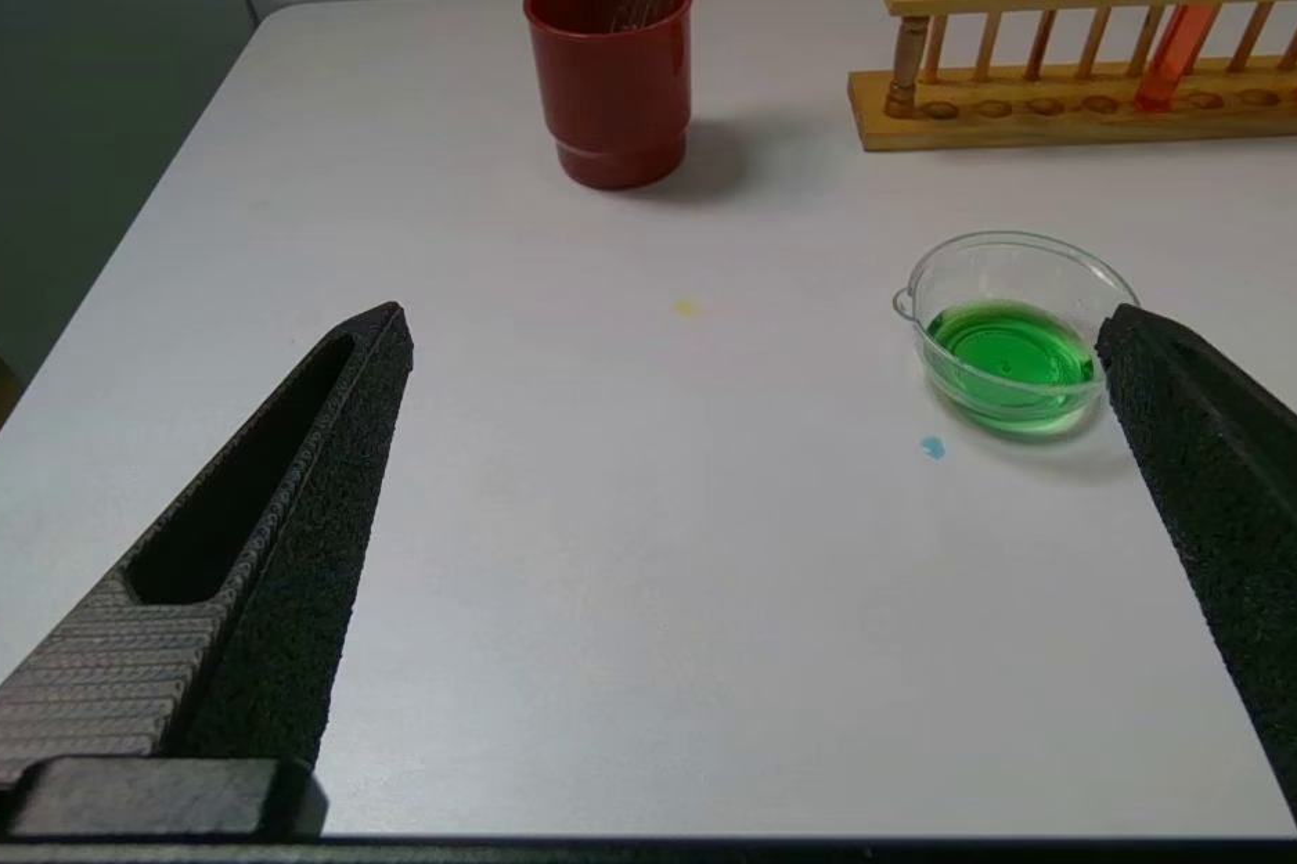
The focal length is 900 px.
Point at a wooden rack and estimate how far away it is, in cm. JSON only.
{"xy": [1019, 104], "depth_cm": 49.7}
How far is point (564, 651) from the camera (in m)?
0.301
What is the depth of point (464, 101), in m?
0.530
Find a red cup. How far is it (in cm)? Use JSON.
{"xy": [613, 76], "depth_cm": 43.1}
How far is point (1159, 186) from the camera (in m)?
0.460
